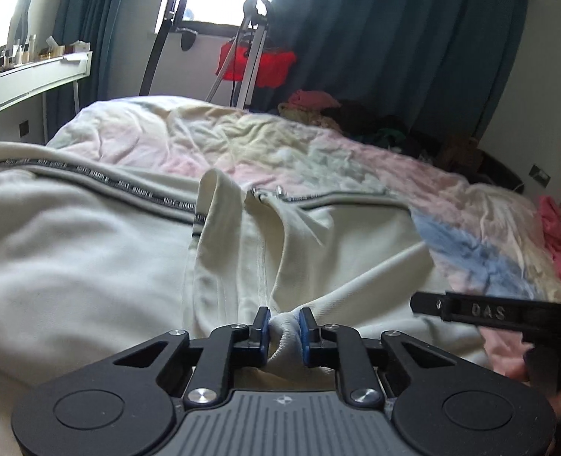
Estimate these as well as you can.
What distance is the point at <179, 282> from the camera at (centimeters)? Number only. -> 20.8
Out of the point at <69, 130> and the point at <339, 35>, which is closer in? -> point at <69, 130>
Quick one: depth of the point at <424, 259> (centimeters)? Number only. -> 30.8
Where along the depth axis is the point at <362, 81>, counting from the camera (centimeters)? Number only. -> 157.6
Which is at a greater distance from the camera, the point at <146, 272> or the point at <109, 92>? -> point at <109, 92>
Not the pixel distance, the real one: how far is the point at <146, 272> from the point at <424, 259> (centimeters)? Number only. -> 30.1
